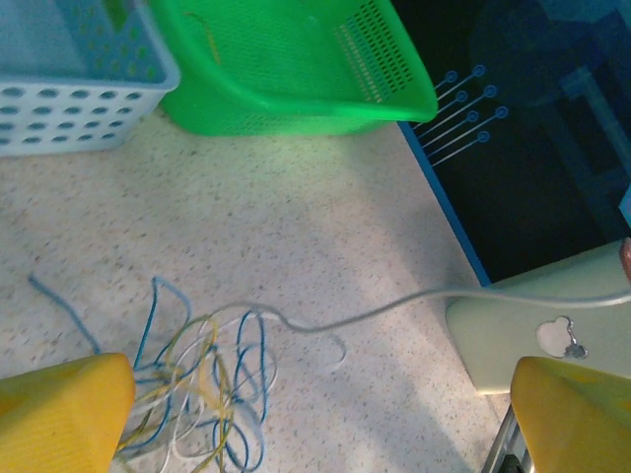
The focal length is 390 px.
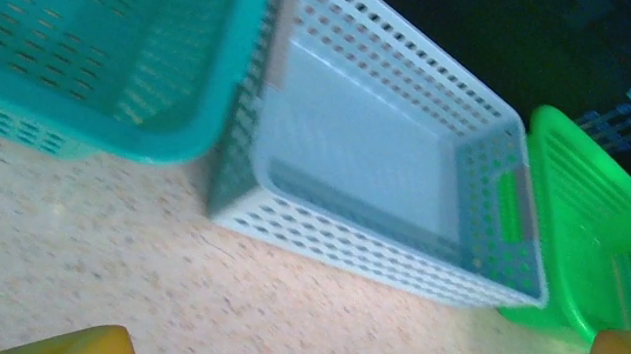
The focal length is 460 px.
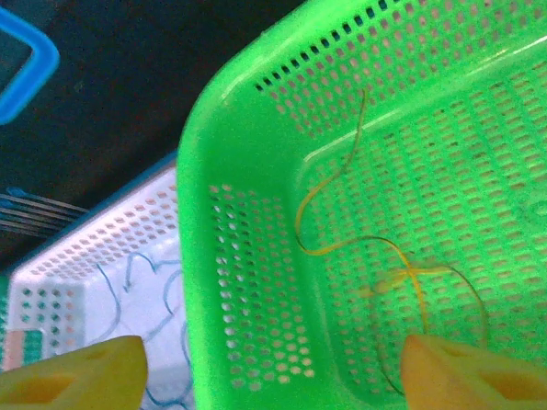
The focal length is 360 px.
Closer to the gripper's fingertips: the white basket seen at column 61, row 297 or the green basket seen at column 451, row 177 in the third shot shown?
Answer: green basket
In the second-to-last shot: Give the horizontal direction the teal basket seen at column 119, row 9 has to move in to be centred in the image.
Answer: right
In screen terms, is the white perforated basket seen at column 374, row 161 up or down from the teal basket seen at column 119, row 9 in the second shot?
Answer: down
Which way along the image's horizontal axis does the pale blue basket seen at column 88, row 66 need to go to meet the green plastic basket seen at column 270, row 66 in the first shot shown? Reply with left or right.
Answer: right
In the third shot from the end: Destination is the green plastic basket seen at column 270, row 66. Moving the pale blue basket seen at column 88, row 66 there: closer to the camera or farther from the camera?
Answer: farther
